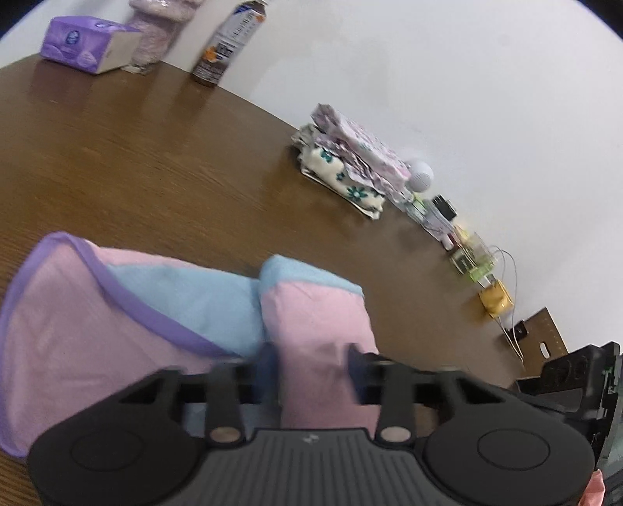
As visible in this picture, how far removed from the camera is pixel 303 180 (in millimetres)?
406

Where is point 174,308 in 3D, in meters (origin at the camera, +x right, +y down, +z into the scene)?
(-0.080, 0.015, 0.156)

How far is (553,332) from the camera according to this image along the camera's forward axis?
3.463 ft

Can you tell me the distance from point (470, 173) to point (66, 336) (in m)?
0.914

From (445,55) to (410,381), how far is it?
28.38 inches

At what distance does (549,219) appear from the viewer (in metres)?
0.874

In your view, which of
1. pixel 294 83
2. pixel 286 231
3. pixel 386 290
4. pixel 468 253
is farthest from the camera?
pixel 468 253

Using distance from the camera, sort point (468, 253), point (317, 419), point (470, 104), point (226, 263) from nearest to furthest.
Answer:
point (317, 419)
point (226, 263)
point (470, 104)
point (468, 253)

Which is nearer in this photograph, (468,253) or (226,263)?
(226,263)

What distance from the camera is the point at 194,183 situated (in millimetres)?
244

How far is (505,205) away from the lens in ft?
2.650

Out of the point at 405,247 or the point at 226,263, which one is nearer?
the point at 226,263

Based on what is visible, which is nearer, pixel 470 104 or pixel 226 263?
pixel 226 263

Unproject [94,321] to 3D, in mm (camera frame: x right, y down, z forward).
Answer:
(-114, 20, 120)

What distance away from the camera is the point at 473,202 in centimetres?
79.6

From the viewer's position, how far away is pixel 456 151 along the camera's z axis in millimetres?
664

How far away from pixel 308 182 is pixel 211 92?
10.39 inches

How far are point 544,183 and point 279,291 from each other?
1.074 m

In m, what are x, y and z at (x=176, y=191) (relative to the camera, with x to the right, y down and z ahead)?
(-0.116, -0.077, 0.221)

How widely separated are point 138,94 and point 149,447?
409 mm

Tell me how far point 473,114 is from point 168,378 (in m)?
0.825

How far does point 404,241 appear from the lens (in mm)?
550

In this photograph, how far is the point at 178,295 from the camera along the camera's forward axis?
0.532ft
